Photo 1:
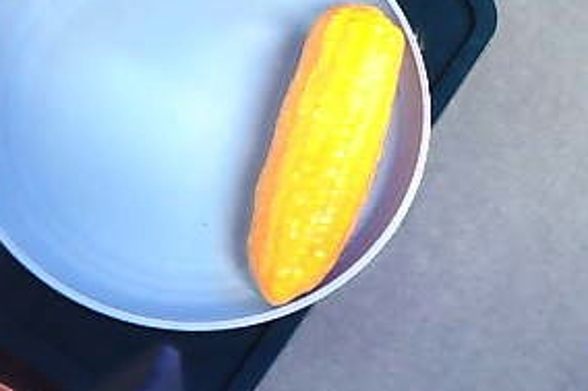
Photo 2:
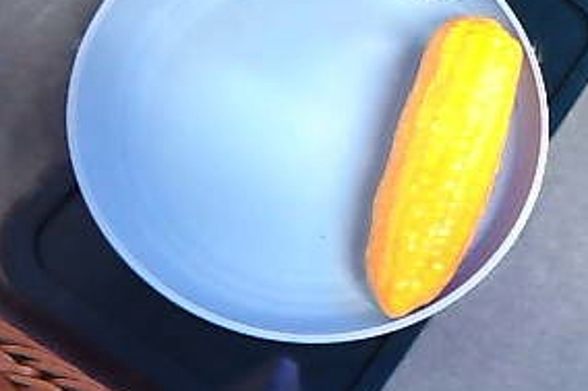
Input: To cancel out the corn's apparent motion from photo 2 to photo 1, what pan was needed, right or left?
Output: left
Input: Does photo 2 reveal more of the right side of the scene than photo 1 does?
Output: no
